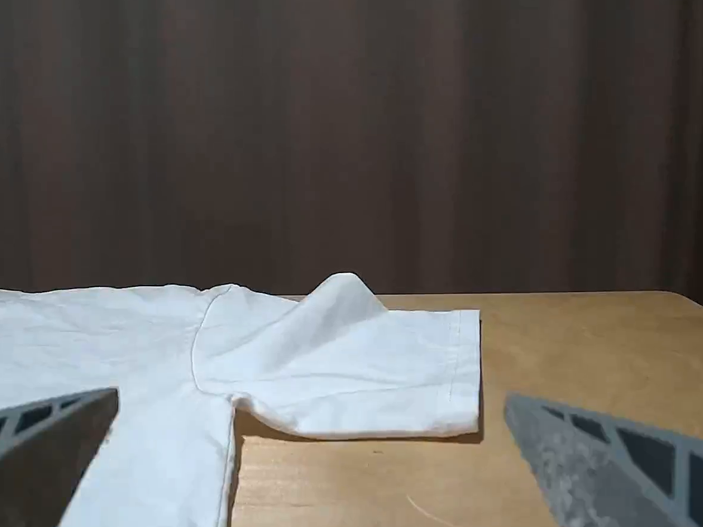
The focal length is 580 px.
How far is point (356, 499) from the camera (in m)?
0.230
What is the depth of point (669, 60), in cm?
95.5
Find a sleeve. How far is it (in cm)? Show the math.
Pixel: (327, 364)
Edge pixels: (191, 358), (479, 353)
Size in the image = √((479 - 191)² + (358 - 353)²) = 288 px
Actual size ≈ 17.6 cm
Distance from the camera = focal length × actual size / size in the image = 580 × 17.6 / 288 = 35.4 cm
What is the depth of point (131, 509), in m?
0.217
